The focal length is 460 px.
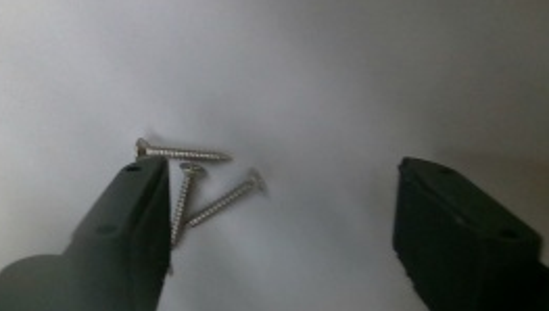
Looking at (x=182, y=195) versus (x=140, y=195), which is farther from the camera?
(x=182, y=195)

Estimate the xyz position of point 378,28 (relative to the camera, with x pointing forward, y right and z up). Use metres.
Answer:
(0.115, 0.026, 0.032)

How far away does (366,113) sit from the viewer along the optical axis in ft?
0.386

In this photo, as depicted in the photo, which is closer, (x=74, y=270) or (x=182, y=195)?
(x=74, y=270)

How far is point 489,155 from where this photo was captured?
11.7cm

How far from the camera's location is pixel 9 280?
0.203ft

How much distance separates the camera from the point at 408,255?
0.297 ft

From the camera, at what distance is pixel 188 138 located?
12.0 cm

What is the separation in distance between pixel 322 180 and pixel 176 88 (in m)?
0.045

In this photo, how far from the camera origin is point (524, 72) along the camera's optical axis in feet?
0.376

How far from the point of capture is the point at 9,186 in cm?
12.4

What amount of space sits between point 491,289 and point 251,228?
6.6 cm

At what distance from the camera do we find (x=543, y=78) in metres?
0.114

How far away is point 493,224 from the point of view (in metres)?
0.071

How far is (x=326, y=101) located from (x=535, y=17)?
0.053 m

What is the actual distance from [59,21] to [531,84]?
12.2 cm

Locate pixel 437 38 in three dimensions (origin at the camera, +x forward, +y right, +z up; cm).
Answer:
(11.5, 4.0, 2.9)

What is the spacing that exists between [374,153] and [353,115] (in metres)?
0.011

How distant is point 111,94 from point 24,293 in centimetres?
7.1

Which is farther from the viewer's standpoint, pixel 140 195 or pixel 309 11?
pixel 309 11

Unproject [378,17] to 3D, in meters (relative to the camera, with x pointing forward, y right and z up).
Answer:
(0.115, 0.026, 0.034)
